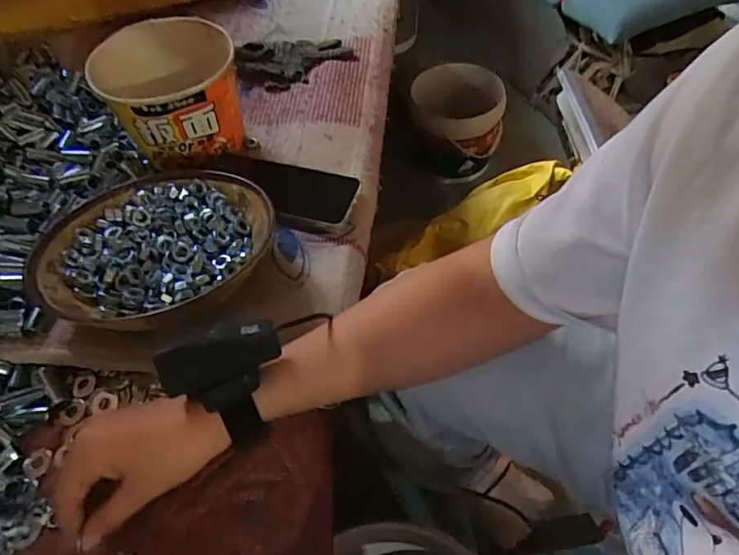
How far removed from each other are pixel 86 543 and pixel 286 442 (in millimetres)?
144

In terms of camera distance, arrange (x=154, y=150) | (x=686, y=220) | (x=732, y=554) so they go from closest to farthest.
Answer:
(x=686, y=220)
(x=732, y=554)
(x=154, y=150)

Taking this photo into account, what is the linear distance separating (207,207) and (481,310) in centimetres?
27.0

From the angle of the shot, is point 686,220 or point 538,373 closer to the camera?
point 686,220

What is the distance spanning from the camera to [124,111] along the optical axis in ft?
1.68

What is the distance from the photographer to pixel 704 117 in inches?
8.50

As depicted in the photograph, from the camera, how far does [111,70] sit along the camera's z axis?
1.873 ft

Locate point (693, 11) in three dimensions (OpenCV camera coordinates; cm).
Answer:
(65.8, -53.8, 107.3)

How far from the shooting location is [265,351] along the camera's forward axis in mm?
317

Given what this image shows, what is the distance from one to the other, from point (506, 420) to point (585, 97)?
1.692ft

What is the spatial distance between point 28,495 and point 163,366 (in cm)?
19.3

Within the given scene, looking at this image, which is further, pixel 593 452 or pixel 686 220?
pixel 593 452

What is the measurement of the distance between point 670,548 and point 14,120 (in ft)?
2.41

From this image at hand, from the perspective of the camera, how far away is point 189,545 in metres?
0.35

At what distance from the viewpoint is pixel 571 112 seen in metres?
0.74

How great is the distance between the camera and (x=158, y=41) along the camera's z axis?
572 millimetres

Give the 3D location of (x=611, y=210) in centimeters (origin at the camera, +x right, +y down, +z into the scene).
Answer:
(12.3, -3.4, 26.8)

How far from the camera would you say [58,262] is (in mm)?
444

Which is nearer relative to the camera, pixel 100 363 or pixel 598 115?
pixel 100 363

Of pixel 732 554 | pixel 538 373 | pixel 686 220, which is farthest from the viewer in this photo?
pixel 538 373

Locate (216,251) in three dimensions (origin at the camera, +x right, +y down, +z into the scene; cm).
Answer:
(-13.0, -2.2, 45.4)

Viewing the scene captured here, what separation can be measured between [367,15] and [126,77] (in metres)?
0.37

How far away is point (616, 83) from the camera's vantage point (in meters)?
1.28
